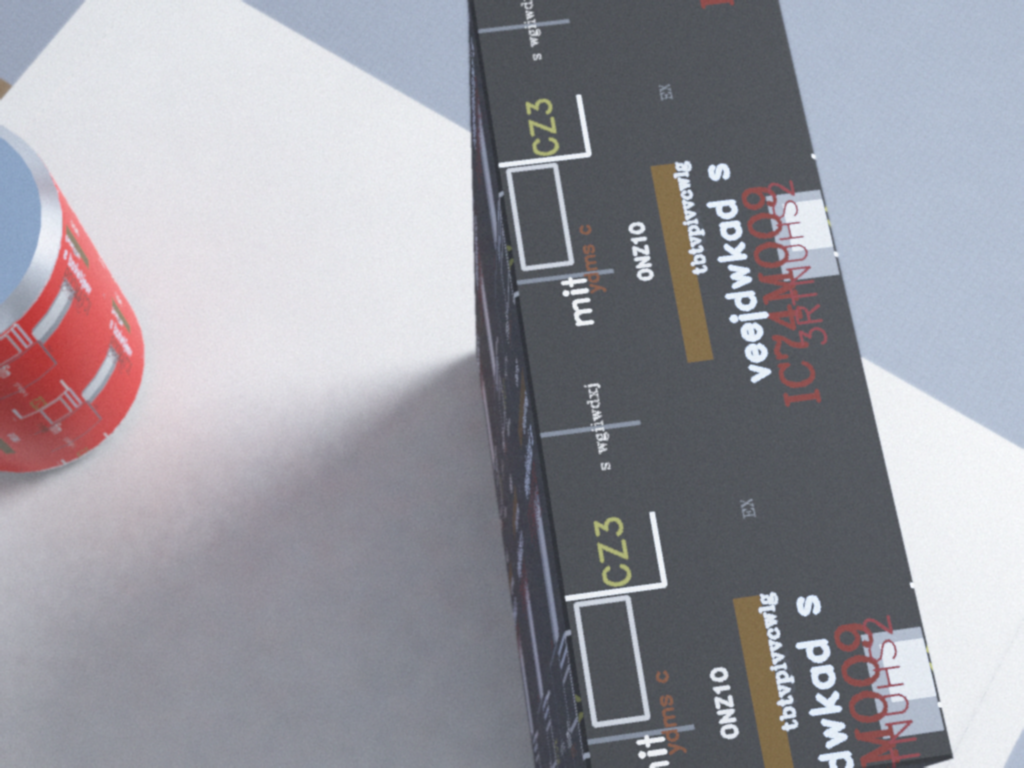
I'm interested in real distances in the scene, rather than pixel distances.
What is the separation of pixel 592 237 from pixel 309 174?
0.845ft

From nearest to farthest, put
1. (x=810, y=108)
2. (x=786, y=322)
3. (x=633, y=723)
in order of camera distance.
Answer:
(x=633, y=723), (x=786, y=322), (x=810, y=108)

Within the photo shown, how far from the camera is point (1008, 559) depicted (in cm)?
47.8

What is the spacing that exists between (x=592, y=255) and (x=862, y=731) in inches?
3.84

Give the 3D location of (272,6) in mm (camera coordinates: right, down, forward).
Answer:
(-304, -480, 1895)

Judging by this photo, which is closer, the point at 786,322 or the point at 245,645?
the point at 786,322

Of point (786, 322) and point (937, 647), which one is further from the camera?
point (937, 647)

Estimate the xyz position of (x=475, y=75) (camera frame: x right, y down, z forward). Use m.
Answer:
(-0.008, -0.064, 0.309)

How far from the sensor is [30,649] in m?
0.464

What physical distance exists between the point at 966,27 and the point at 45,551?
66.12 inches

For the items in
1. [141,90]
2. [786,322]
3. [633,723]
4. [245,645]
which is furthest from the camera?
[141,90]

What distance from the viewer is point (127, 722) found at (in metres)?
0.457

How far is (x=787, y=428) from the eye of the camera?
0.268 m

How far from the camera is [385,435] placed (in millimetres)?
488

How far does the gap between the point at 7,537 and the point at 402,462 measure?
0.128 m

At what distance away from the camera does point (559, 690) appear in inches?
11.53

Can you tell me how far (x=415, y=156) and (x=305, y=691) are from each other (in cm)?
18.7

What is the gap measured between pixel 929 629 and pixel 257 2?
160.0 cm

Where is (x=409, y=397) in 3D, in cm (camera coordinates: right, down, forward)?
(-3.4, 0.4, 49.2)

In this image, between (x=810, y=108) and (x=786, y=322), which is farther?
(x=810, y=108)

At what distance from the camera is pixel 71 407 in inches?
17.57

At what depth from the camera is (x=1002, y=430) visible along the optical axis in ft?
5.658

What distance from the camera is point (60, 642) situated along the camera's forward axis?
0.465 m
